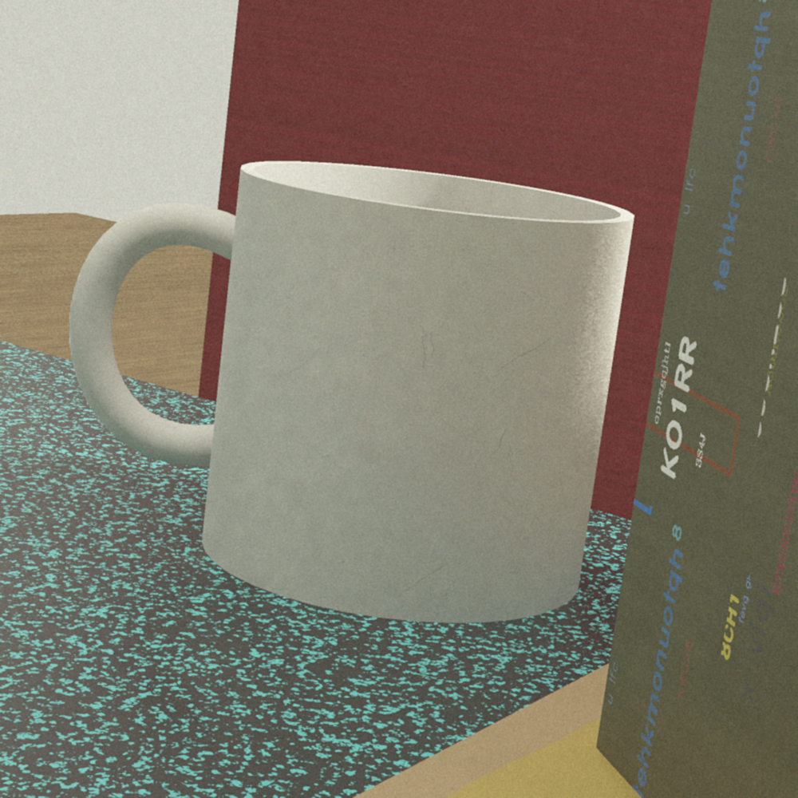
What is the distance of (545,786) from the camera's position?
1.002 feet

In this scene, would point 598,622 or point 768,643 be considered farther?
point 598,622

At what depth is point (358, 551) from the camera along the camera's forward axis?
387mm

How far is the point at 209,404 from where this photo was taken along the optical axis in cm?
56.9

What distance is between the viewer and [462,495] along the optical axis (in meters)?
0.385

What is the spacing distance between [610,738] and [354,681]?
5.7 centimetres

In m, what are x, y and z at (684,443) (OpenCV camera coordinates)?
(0.047, 0.007, 0.296)

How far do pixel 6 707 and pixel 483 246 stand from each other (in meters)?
0.134

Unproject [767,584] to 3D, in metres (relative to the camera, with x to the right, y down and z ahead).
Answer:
(0.055, 0.027, 0.267)

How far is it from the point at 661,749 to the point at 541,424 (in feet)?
0.350

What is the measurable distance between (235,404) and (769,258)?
162 millimetres

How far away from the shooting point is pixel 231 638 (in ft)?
1.200

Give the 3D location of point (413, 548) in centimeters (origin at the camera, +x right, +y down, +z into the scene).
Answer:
(0.3, 3.2, 38.6)

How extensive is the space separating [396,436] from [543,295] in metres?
0.043

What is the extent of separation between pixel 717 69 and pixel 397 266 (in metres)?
0.100

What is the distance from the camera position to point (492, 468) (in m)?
0.386

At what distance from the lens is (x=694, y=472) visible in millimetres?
292

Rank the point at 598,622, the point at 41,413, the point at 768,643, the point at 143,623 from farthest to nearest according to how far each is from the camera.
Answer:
the point at 41,413
the point at 598,622
the point at 143,623
the point at 768,643

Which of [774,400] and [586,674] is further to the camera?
[586,674]

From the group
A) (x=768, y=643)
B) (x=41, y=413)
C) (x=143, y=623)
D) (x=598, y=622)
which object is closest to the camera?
(x=768, y=643)

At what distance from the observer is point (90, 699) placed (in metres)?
0.326

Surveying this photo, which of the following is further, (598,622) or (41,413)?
(41,413)

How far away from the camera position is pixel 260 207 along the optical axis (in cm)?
39.2
